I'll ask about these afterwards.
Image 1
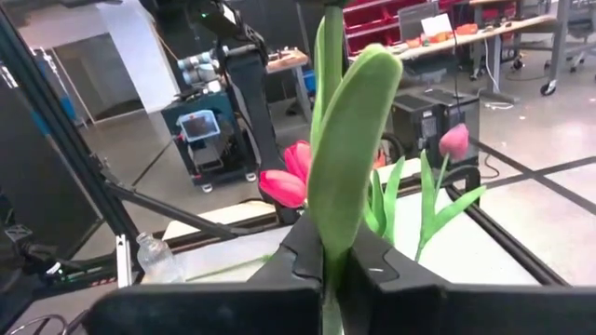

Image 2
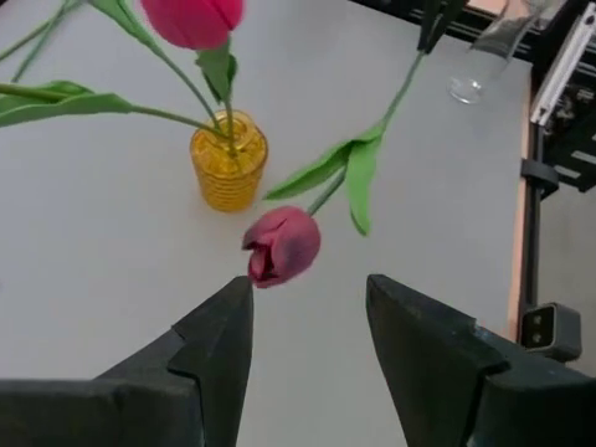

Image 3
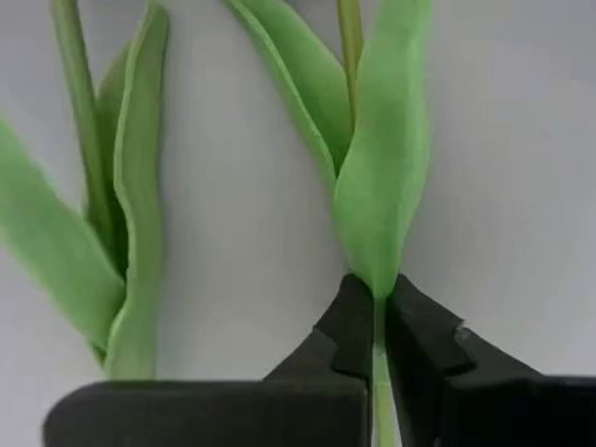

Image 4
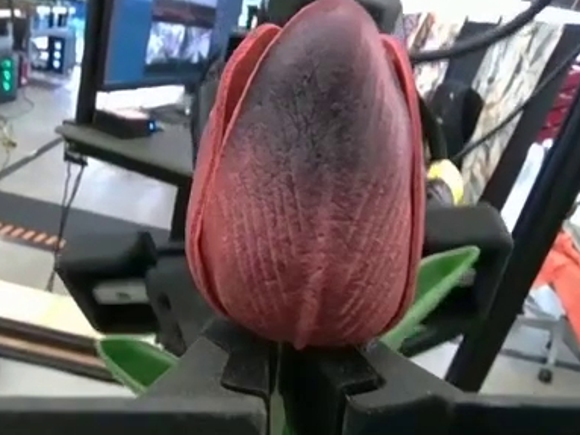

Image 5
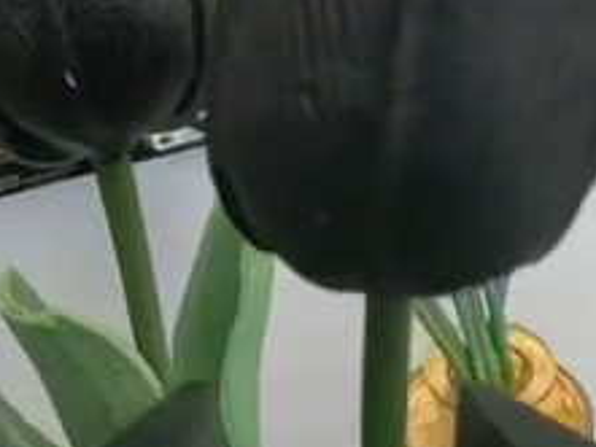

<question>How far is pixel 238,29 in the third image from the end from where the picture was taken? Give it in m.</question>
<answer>approx. 0.1 m</answer>
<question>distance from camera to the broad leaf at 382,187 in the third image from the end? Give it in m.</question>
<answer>approx. 0.1 m</answer>
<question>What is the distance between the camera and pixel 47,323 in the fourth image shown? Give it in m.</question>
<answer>approx. 0.7 m</answer>
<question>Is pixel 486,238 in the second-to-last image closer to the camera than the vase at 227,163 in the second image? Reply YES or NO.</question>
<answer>YES</answer>
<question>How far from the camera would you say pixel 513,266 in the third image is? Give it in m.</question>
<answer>approx. 0.1 m</answer>
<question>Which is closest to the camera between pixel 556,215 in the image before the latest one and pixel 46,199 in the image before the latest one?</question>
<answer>pixel 556,215 in the image before the latest one</answer>
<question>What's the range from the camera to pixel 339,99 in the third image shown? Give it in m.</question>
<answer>approx. 0.1 m</answer>
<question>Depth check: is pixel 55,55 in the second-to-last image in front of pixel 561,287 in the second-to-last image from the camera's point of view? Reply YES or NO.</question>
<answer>NO</answer>
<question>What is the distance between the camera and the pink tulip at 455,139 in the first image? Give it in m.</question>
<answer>approx. 0.4 m</answer>
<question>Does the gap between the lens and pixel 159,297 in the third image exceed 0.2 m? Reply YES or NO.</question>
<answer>NO</answer>
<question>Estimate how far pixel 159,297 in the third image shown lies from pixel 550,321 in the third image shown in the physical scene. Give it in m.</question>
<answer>approx. 0.1 m</answer>
